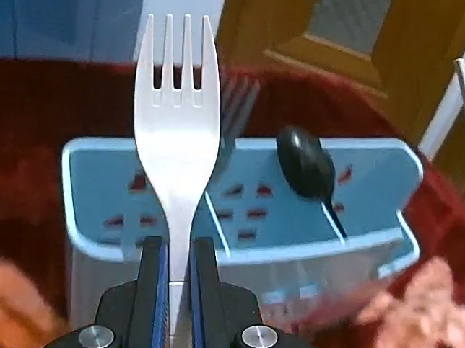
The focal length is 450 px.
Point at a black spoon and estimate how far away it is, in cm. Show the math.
Position in the image: (310, 173)
Edges: (295, 193), (335, 173)
Span in the image = sqrt((335 - 295)**2 + (193 - 173)**2) = 45 px
True span ~ 2.3 cm
Depth = focal length * true span / span in the image = 450 * 2.3 / 45 = 23.0 cm
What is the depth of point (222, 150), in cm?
19.9
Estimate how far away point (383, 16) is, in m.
1.38
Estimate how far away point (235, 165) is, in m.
0.22
